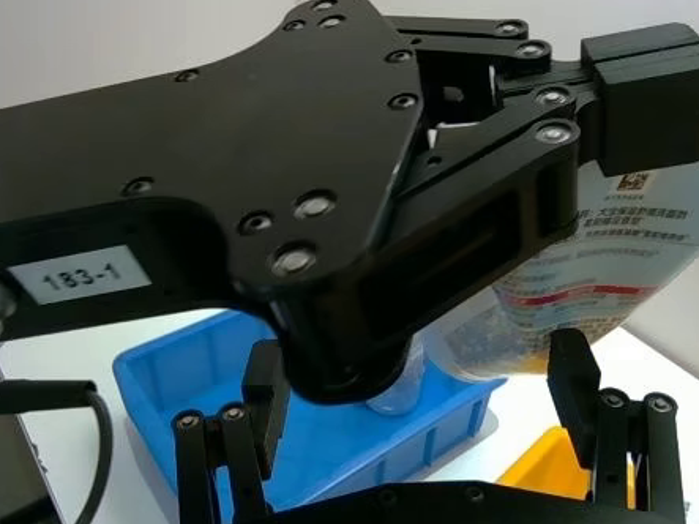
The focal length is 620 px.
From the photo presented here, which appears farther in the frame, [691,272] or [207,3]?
[207,3]

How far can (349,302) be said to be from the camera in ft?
0.296

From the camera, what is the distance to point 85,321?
0.128 meters

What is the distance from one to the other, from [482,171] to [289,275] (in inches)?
1.42

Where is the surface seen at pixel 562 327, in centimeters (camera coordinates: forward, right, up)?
(17.6, 6.2, -1.9)

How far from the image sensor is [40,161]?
12.5cm

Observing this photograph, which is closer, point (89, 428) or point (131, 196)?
point (131, 196)

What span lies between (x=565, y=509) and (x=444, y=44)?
9.6 centimetres

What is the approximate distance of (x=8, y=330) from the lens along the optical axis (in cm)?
13.0

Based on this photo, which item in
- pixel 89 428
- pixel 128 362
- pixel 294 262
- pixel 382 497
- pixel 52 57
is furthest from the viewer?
pixel 52 57

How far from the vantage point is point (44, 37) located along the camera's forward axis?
75.8cm

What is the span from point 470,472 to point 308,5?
40.0 centimetres

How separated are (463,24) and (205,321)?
404 mm

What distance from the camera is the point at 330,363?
9.7 cm

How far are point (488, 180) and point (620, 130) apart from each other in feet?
0.120

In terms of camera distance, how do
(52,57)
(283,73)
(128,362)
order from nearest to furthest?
1. (283,73)
2. (128,362)
3. (52,57)

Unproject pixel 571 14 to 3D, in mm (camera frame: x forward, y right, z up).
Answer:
(525, 194, 216)

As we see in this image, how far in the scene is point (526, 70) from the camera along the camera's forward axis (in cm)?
12.5

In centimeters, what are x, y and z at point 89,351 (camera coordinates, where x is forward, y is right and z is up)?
(58.1, -23.6, -8.1)

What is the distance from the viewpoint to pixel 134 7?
31.26 inches

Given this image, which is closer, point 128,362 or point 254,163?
point 254,163

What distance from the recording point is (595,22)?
0.509 m

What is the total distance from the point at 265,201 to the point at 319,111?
26 millimetres
